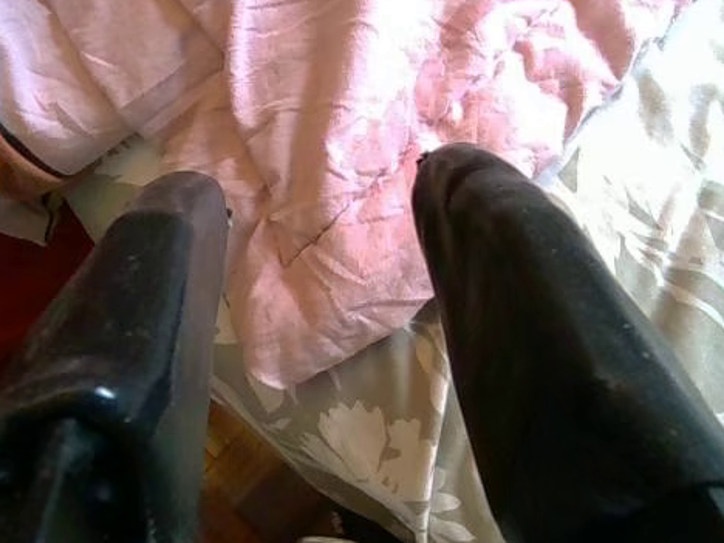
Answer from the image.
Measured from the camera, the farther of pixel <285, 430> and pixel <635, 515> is pixel <285, 430>.
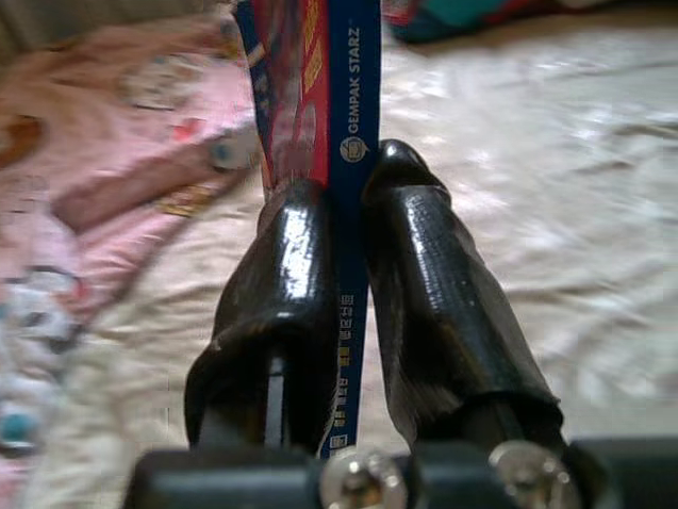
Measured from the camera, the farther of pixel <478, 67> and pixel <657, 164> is pixel <478, 67>.
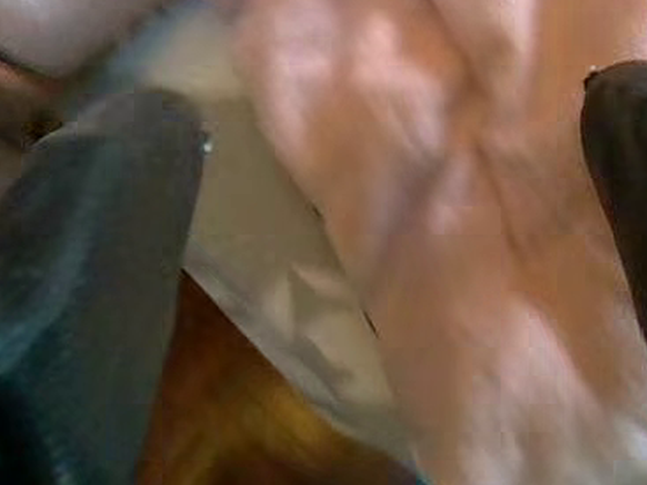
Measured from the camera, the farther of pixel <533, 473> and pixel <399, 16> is pixel <399, 16>.
